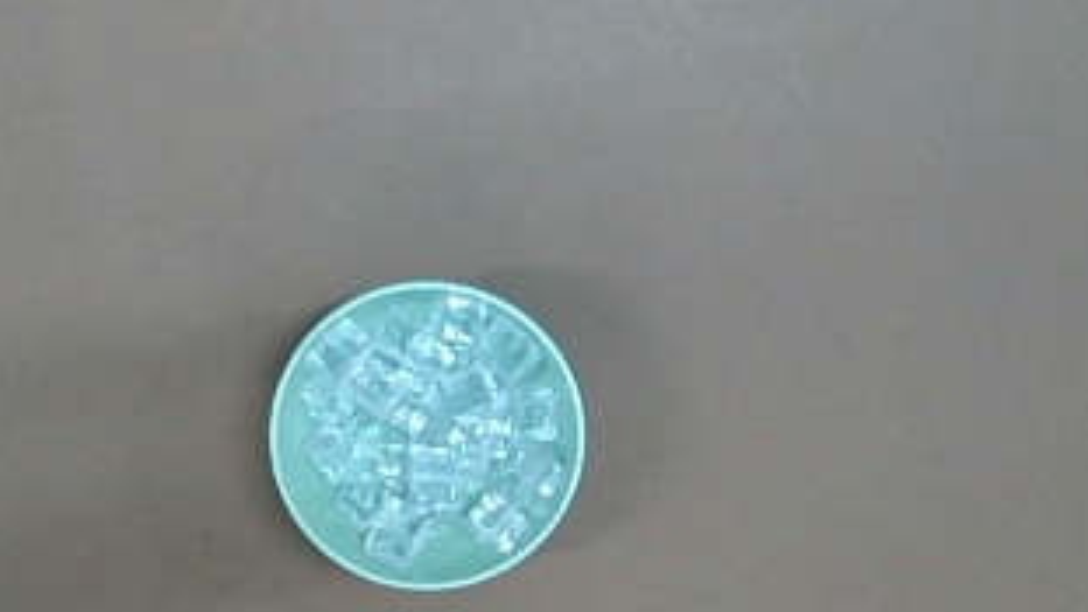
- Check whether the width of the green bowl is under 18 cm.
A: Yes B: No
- A
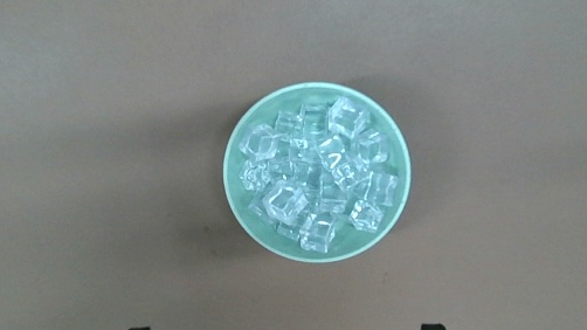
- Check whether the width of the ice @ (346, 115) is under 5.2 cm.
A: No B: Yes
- B
